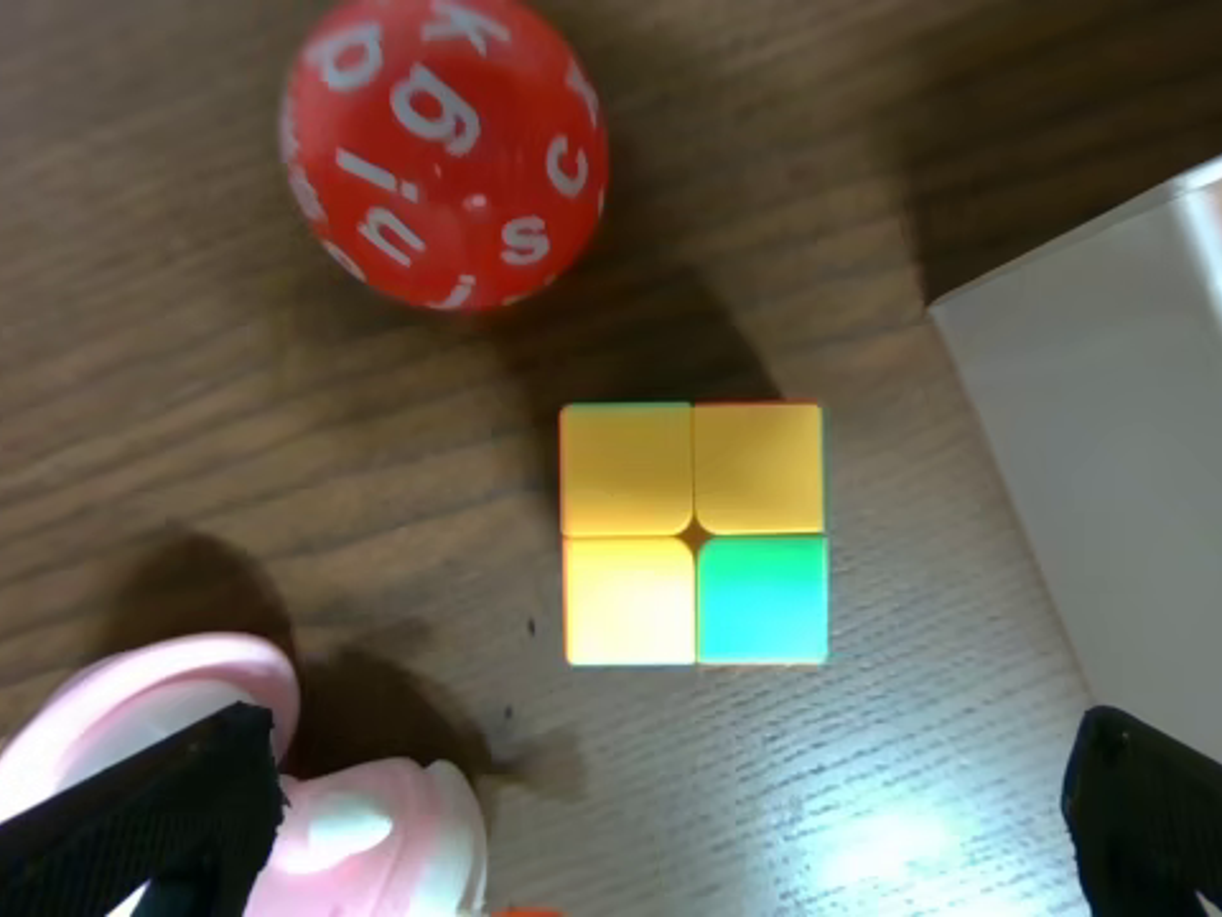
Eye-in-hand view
Operator: For a two-finger grasp, how wide is the colour cube? Reply in plain English.
Robot: Close to 4.8 centimetres.
